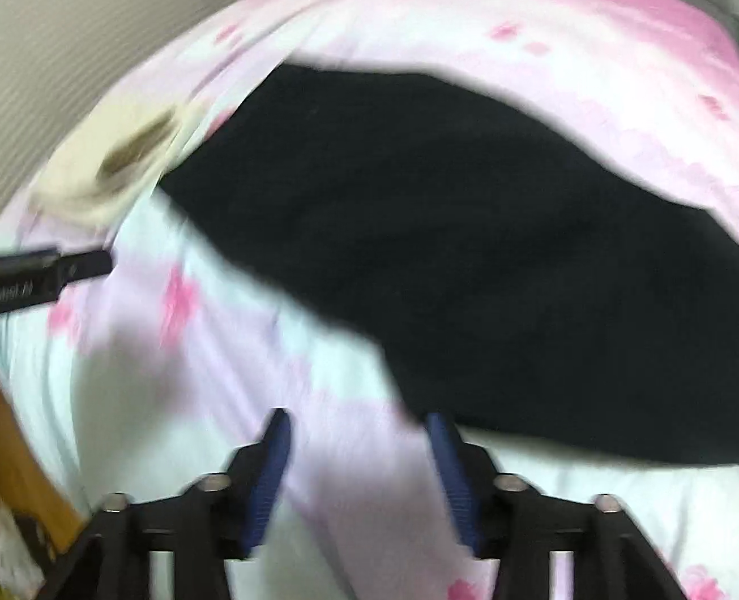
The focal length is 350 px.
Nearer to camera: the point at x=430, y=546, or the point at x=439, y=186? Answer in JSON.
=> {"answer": "point at x=430, y=546"}
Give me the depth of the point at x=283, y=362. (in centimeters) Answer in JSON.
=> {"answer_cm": 23.9}
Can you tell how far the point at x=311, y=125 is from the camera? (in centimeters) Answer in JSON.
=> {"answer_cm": 31.2}
